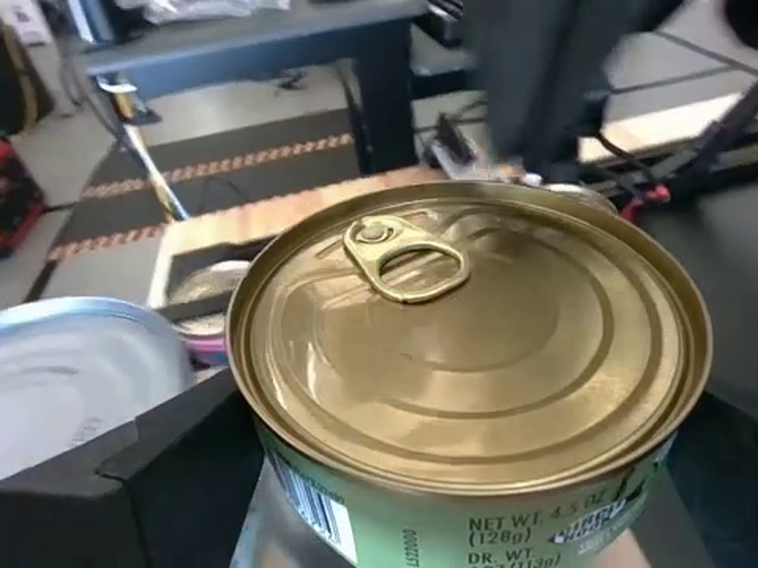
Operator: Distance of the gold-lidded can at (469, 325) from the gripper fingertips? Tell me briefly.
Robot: The gold-lidded can at (469, 325) is located 20 mm from the end effector's fingertips.
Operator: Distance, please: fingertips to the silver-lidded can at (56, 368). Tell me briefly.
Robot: The gap from the gripper tips to the silver-lidded can at (56, 368) is around 98 mm.
